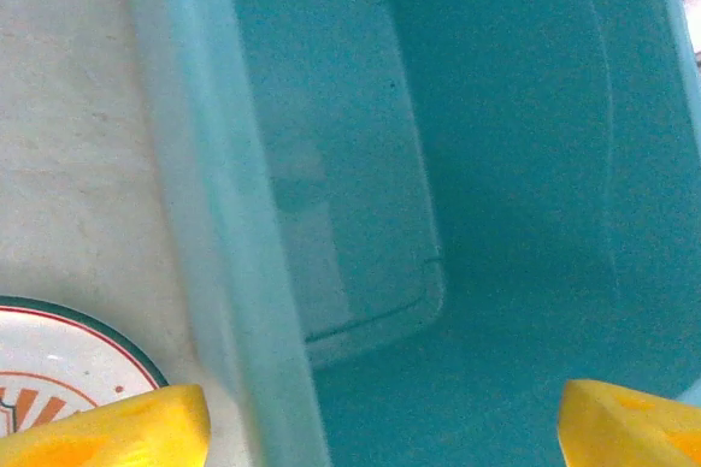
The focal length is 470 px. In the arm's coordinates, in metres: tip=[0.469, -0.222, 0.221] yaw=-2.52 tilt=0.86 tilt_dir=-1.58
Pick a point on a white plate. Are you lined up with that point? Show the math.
White plate: pixel (65, 364)
Where the gripper would land if lowered vertically: (175, 357)
Offset right in the picture ≈ -0.050 m
Offset up in the picture ≈ -0.001 m
Picture right, in the arm's axes = (cos(yaw), sin(yaw)) = (cos(-2.52), sin(-2.52)) = (-0.813, -0.582)
Picture up, in the arm's axes = (-sin(yaw), cos(yaw)) = (0.582, -0.813)
Move = offset right · picture right + offset up · picture up = -0.050 · (-0.813, -0.582) + (-0.001) · (0.582, -0.813) = (0.040, 0.030) m
Target = tip + move = (0.469, -0.222) + (0.040, 0.030) = (0.509, -0.192) m
Distance to move = √(0.040² + 0.030²) = 0.050 m
Lined up (within 0.02 m)? 0.050 ≥ 0.02, so no
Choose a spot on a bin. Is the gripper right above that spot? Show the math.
Bin: pixel (446, 202)
Where the gripper would land if lowered vertically: (175, 357)
Offset right in the picture ≈ 0.169 m
Offset up in the picture ≈ 0.103 m
Picture right, in the arm's axes = (cos(yaw), sin(yaw)) = (cos(-2.52), sin(-2.52)) = (-0.813, -0.582)
Picture up, in the arm's axes = (-sin(yaw), cos(yaw)) = (0.582, -0.813)
Move = offset right · picture right + offset up · picture up = 0.169 · (-0.813, -0.582) + 0.103 · (0.582, -0.813) = (-0.077, -0.182) m
Target = tip + move = (0.469, -0.222) + (-0.077, -0.182) = (0.392, -0.404) m
Distance to move = √((-0.077)² + (-0.182)²) = 0.198 m
Lined up (within 0.02 m)? 0.198 ≥ 0.02, so no
